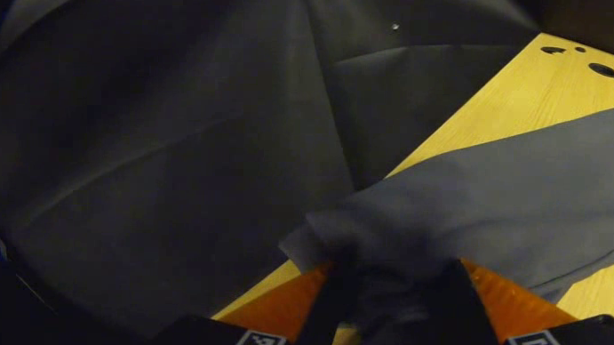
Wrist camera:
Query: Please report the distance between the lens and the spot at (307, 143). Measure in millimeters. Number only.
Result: 599
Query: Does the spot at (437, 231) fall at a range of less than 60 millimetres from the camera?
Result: No
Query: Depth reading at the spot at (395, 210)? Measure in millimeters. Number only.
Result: 168
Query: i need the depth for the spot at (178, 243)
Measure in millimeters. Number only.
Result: 546
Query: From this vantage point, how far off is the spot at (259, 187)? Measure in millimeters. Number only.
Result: 593
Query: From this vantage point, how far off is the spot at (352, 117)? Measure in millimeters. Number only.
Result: 573
